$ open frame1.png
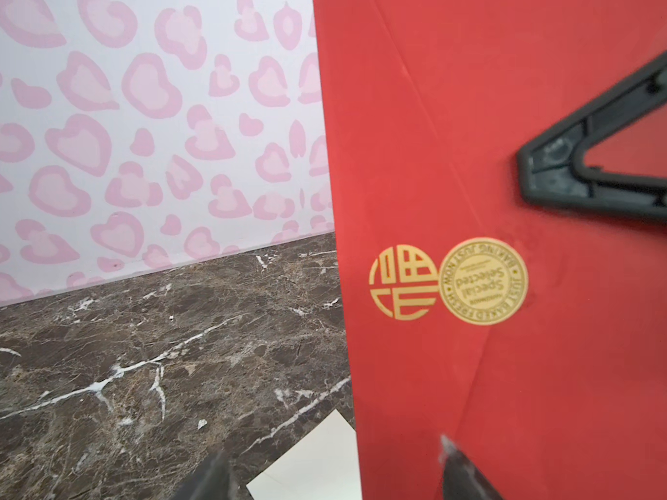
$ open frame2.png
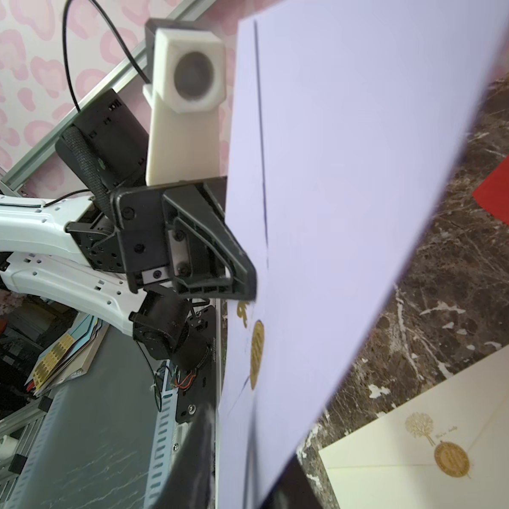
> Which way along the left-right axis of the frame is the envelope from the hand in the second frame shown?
Right.
